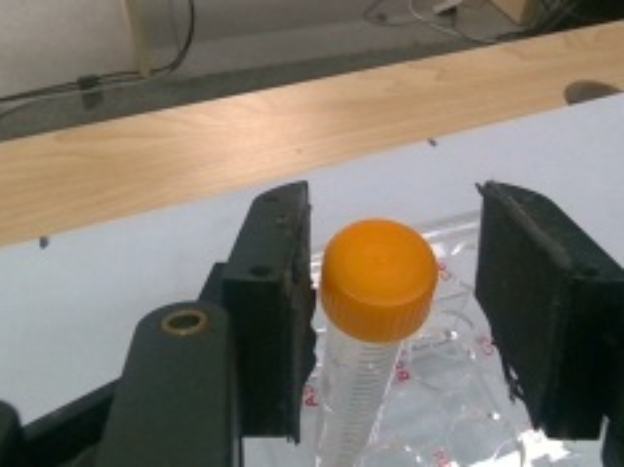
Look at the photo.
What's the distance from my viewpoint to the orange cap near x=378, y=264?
10.2 cm
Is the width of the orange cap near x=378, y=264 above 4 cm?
No
